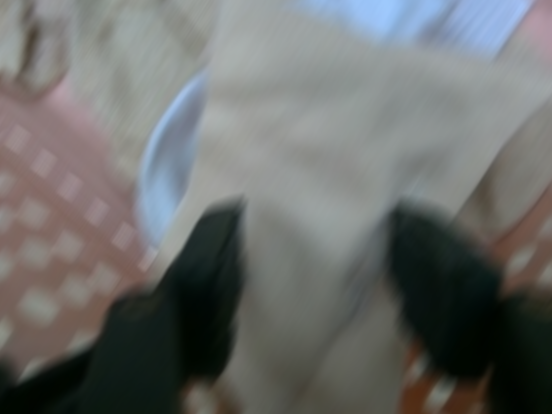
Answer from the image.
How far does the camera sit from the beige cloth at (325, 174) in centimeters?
Roughly 10.2 cm.

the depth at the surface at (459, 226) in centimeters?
Estimated at 13.6 cm.

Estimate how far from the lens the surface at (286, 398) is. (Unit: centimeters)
Its depth is about 10.1 cm.

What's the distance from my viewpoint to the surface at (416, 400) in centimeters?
Depth: 11.0 cm.

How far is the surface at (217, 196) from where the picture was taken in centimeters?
About 11.5 cm from the camera.

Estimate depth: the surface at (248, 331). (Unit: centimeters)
9.8 cm, roughly.

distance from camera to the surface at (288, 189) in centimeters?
The depth is 10.5 cm.

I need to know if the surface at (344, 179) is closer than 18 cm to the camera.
yes

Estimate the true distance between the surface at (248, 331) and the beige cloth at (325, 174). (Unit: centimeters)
Straight line: 4.3 cm.

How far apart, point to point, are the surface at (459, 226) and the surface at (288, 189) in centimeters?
6.7 cm

